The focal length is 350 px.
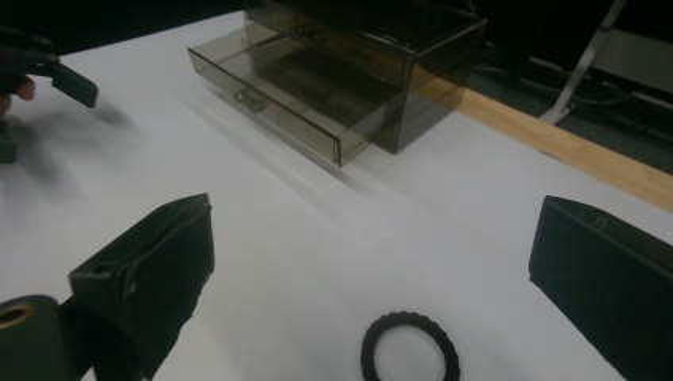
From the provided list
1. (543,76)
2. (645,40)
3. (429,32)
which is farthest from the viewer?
(543,76)

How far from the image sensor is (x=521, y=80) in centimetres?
173.2

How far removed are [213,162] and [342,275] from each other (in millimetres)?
169

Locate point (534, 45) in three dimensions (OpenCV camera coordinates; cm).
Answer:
(88.4, -64.7, 152.9)

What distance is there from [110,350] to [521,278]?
0.862 feet

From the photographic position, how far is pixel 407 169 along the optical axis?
33.1 centimetres

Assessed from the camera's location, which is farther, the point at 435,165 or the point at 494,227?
the point at 435,165

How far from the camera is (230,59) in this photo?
1.358ft

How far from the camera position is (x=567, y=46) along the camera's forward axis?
1574mm

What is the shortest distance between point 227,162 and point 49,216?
146 millimetres

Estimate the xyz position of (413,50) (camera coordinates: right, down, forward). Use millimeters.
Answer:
(62, -113, 277)

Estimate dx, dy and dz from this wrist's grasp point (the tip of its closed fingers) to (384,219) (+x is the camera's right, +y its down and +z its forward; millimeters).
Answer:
(32, 18, 174)

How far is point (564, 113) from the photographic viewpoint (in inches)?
59.65

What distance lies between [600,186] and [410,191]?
0.183m

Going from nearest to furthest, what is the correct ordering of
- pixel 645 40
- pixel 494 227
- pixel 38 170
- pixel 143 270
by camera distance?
pixel 143 270, pixel 494 227, pixel 38 170, pixel 645 40

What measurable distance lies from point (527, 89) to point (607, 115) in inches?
13.82

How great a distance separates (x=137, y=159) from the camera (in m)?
0.327

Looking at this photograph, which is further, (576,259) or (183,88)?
(183,88)

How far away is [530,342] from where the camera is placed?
0.718 feet

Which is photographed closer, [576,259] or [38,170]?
[576,259]

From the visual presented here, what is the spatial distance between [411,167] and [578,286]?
261 mm

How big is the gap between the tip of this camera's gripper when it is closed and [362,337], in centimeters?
13.6

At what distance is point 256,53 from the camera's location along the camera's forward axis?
42.2cm

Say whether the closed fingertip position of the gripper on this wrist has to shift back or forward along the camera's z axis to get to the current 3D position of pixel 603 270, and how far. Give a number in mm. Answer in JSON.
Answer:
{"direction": "back", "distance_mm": 42}

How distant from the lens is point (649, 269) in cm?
6.2

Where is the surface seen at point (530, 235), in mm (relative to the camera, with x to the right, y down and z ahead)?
(158, 37, 279)

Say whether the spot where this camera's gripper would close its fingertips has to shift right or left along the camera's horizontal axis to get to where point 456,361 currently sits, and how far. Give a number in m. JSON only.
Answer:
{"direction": "right", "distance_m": 0.063}
